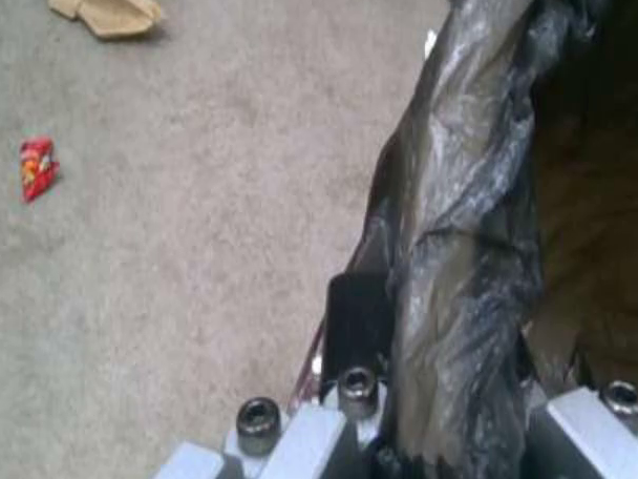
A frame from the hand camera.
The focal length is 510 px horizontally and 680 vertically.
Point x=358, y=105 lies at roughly 29.7in from the camera.
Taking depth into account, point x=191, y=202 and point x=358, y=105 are 10.6in apart.
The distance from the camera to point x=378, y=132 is 28.6in.
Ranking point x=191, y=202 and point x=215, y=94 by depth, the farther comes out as point x=215, y=94.
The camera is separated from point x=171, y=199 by 24.5in.
